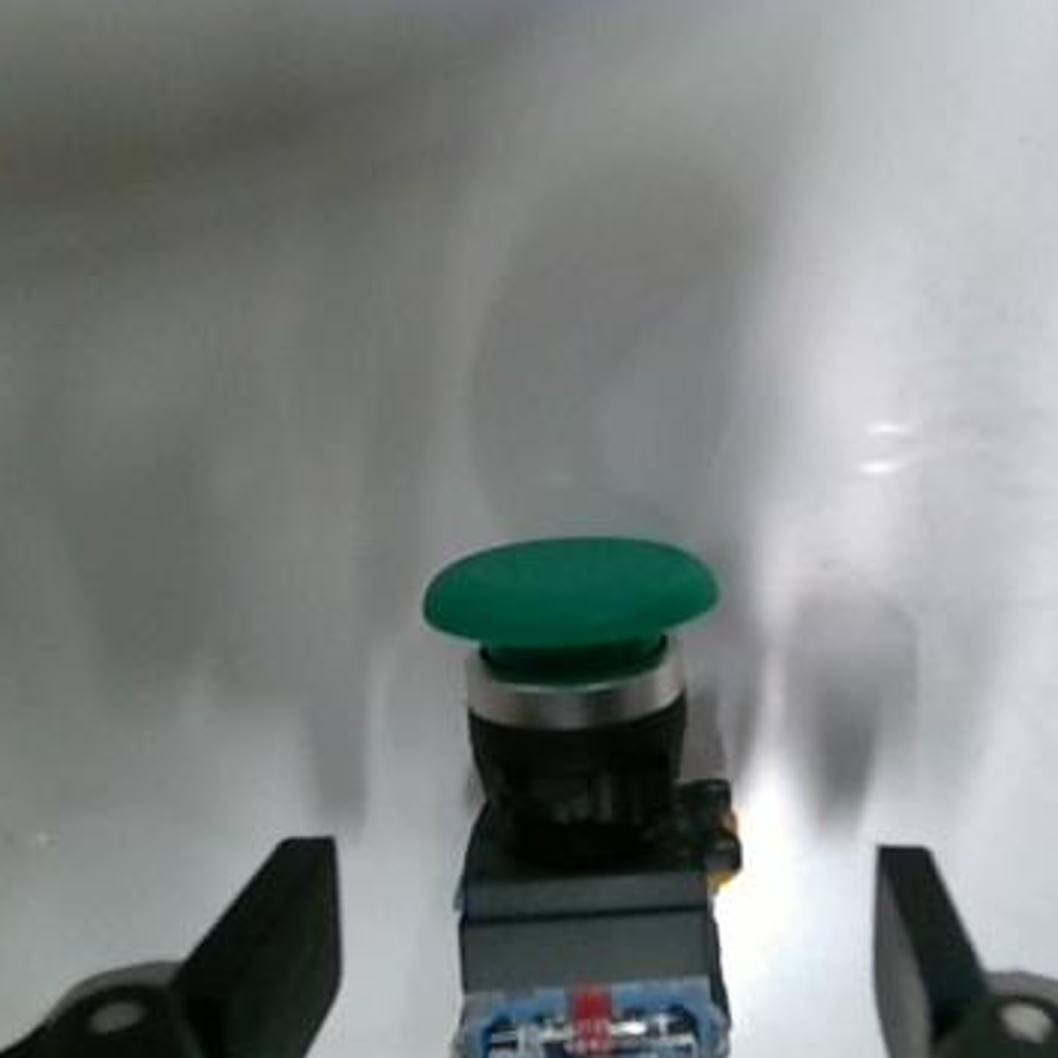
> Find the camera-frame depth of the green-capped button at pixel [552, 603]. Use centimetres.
About 14.8 cm.
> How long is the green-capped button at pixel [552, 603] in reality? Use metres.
I'd put the green-capped button at pixel [552, 603] at 0.037 m.
